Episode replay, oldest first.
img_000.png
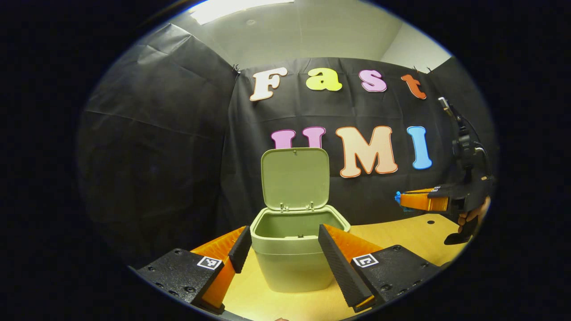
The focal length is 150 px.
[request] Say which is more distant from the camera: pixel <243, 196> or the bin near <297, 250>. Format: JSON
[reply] {"value": "pixel <243, 196>"}
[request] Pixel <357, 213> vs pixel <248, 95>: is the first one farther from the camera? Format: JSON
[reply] {"value": false}
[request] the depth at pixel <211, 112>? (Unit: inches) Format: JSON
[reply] {"value_in": 27.3}
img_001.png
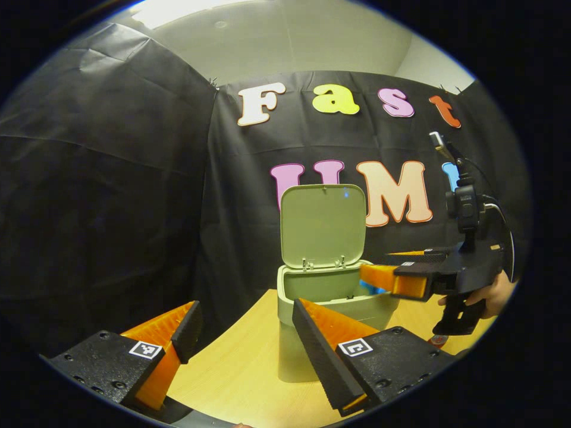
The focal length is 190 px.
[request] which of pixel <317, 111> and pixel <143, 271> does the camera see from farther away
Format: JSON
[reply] {"value": "pixel <317, 111>"}
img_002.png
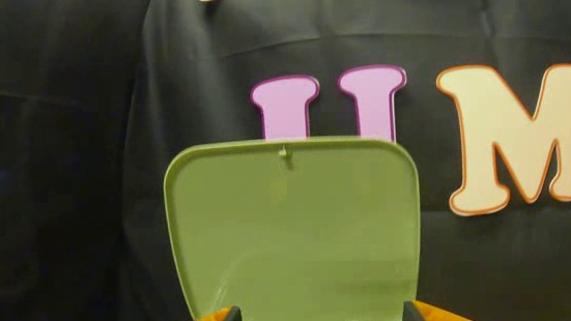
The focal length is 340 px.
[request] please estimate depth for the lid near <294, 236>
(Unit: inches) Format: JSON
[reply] {"value_in": 9.4}
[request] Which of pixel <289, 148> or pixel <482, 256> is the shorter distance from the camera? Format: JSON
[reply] {"value": "pixel <289, 148>"}
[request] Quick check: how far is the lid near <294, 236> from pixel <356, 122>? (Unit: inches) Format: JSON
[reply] {"value_in": 15.9}
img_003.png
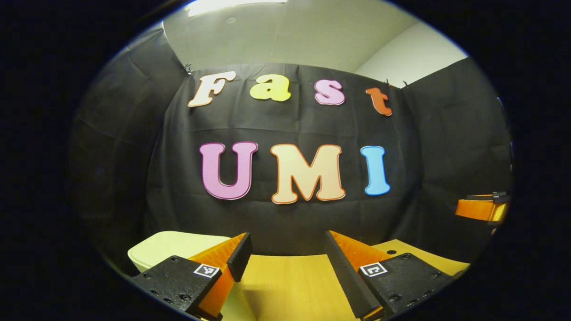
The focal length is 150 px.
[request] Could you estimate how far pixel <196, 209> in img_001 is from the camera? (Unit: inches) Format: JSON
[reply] {"value_in": 30.1}
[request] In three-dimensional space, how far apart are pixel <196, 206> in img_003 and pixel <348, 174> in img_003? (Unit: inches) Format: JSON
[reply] {"value_in": 30.6}
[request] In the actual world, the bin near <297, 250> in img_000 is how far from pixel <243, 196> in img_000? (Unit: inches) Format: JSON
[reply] {"value_in": 29.4}
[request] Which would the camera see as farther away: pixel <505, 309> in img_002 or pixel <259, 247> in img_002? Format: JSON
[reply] {"value": "pixel <505, 309> in img_002"}
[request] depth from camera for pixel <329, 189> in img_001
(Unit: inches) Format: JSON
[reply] {"value_in": 15.3}
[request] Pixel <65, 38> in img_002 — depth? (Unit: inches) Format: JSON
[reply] {"value_in": 19.9}
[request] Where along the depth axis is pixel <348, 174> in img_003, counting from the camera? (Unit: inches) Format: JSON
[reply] {"value_in": 26.1}
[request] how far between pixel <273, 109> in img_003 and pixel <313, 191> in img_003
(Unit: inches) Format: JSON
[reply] {"value_in": 19.6}
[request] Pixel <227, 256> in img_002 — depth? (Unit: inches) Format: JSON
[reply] {"value_in": 9.7}
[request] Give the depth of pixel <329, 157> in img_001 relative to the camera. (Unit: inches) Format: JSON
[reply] {"value_in": 29.8}
